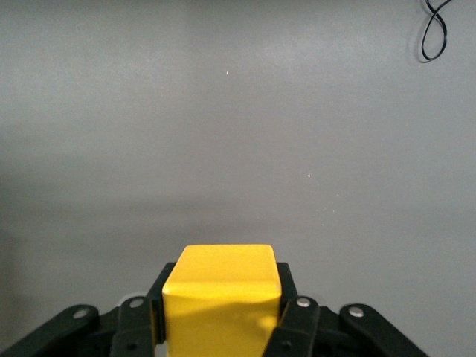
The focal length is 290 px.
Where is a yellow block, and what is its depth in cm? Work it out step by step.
Location: (222, 297)
Opposite edges: (163, 300), (280, 300)
Apparent size = 280 − 163 = 117 px
Physical size ≈ 4.8 cm
Distance = focal length × physical size ÷ apparent size = 290 × 4.8 ÷ 117 = 11.9 cm
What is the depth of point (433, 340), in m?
0.611
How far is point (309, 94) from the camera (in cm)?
49.9
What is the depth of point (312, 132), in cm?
51.5
